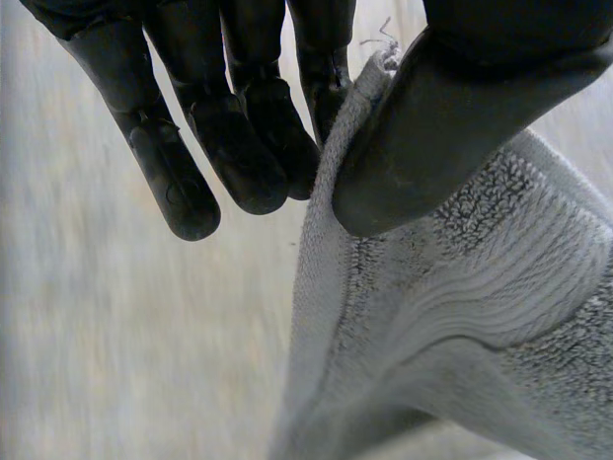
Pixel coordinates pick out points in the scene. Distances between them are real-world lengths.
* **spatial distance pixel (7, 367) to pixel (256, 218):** 36.8 centimetres
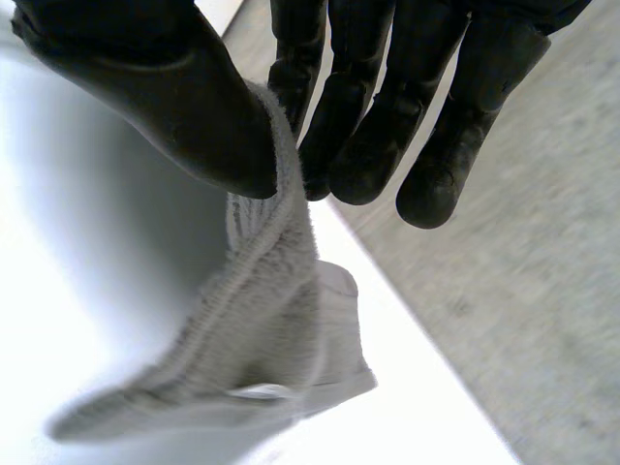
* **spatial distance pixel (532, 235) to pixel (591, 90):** 20.0 centimetres
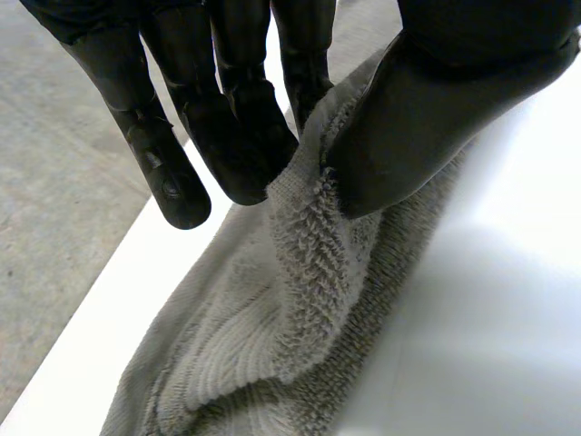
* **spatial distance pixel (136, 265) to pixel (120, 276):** 3.5 centimetres
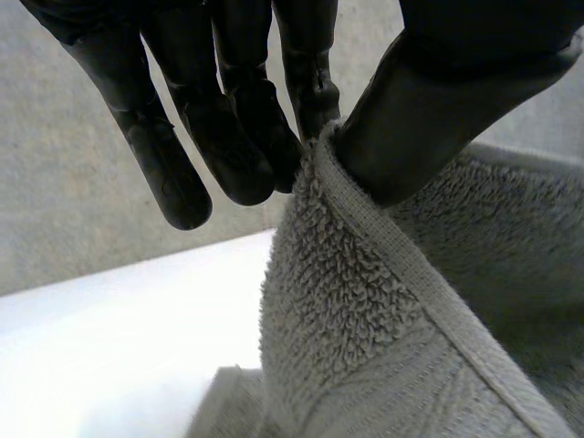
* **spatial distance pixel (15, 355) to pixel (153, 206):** 29.8 centimetres
